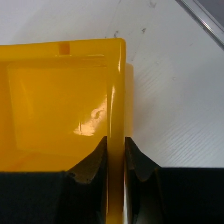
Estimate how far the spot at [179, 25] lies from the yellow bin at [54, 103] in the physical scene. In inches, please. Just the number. 6.5
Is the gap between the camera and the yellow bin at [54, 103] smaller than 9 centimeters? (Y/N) N.
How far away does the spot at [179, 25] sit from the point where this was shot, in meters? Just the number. 0.210
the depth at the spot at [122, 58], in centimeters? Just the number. 11.2
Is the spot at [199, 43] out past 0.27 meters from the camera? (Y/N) N.
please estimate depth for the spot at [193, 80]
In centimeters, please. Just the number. 21.0
